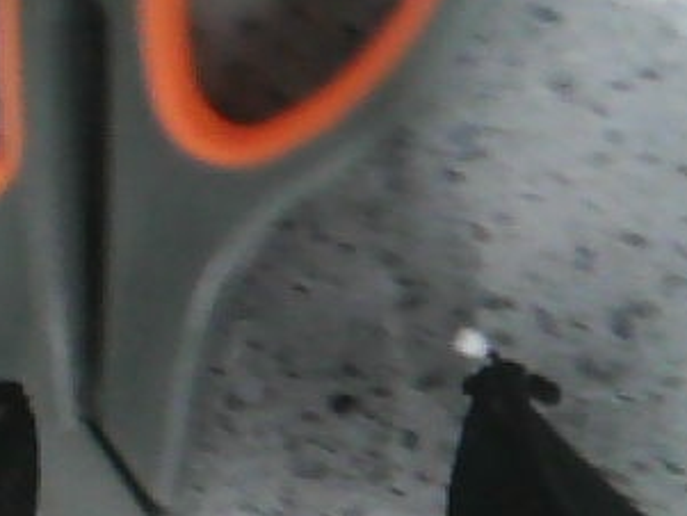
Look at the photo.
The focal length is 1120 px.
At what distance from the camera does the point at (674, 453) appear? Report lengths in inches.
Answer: 5 in.
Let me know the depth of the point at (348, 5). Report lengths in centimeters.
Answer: 12 cm.
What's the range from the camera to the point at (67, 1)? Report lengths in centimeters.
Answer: 12 cm.
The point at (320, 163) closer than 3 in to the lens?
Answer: No.
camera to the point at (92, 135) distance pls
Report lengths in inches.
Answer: 5 in.
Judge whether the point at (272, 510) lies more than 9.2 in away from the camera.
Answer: No.
